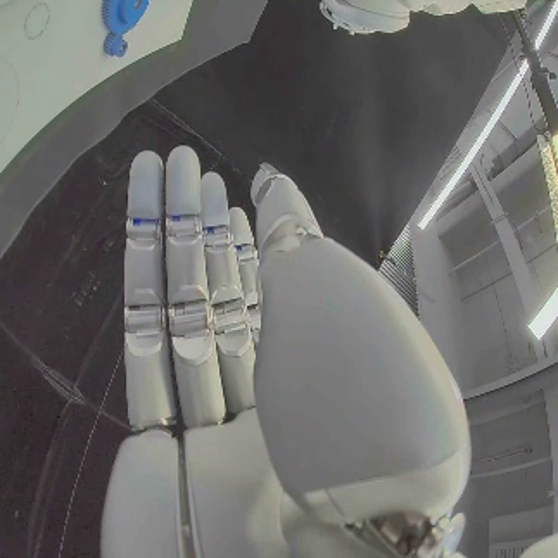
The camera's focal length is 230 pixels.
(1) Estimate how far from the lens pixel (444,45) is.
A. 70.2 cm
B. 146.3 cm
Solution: A
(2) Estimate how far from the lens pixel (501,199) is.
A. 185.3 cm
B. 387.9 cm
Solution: A
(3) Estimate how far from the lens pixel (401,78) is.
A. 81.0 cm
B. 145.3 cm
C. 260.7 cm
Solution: A
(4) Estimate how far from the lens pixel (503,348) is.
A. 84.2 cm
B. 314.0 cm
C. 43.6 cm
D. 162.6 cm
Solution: D
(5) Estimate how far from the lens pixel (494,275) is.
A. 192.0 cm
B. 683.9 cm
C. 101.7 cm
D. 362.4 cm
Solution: A
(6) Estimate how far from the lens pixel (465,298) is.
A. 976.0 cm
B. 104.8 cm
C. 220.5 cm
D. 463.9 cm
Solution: C
